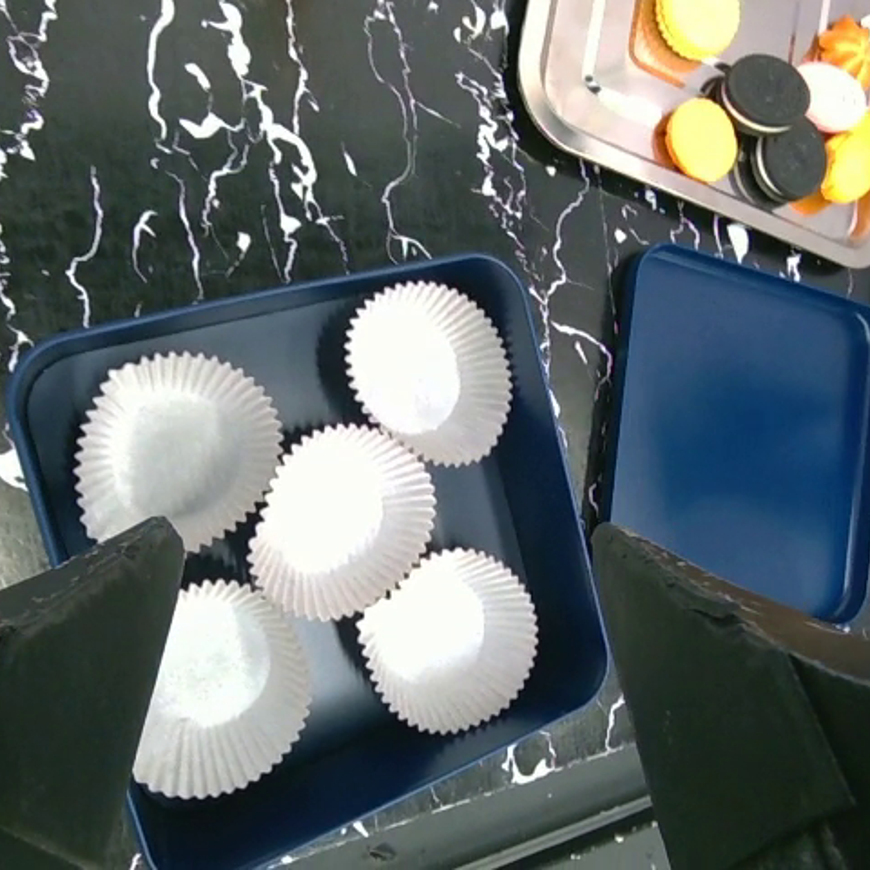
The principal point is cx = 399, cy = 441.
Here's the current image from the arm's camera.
Find the displacement vector from the gripper fingertips to the black cookie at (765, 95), in centimetres, with components along the camera axes, x right, y up, z backward.
(19.4, 20.1, -21.8)
Relative to the point where the closed fingertips meet, find the position of the blue lid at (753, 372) along the camera axes x right, y up, z backward. Give the answer in centimetres.
(19.7, 5.7, -23.8)
